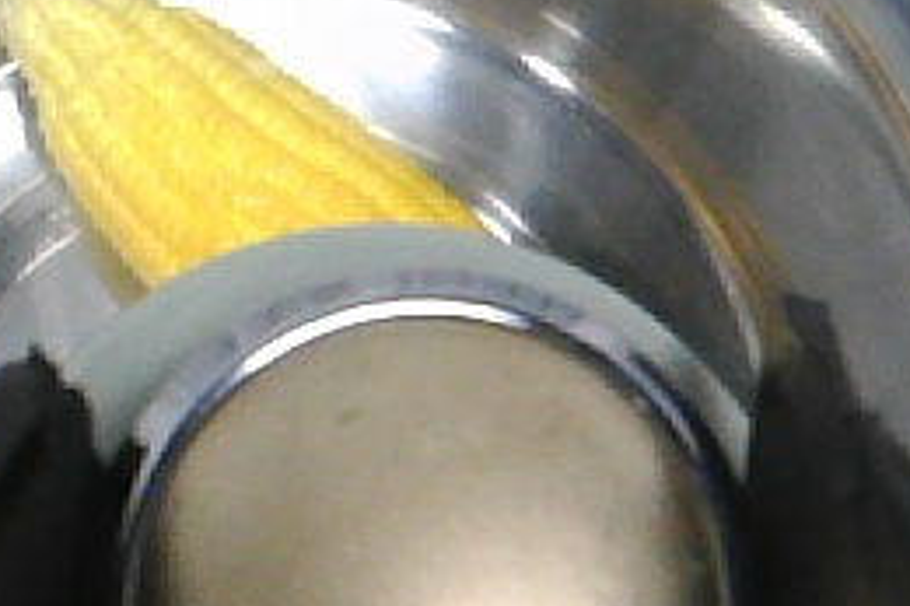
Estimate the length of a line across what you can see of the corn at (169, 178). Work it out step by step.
True size: about 4.1 cm
Edge pixels: (119, 251), (257, 52)
Apparent size = sqrt((257 - 119)^2 + (251 - 52)^2) = 242 px
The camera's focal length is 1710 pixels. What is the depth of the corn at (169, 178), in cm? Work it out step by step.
Distance from the camera = focal length * true size / apparent size = 1710 * 4.1 / 242 = 29.0 cm
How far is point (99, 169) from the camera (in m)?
0.286
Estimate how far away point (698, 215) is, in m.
0.293
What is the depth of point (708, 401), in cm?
11.6
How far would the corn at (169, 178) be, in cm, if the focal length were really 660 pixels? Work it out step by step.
Distance from the camera = focal length * true size / apparent size = 660 * 4.1 / 242 = 11.2 cm
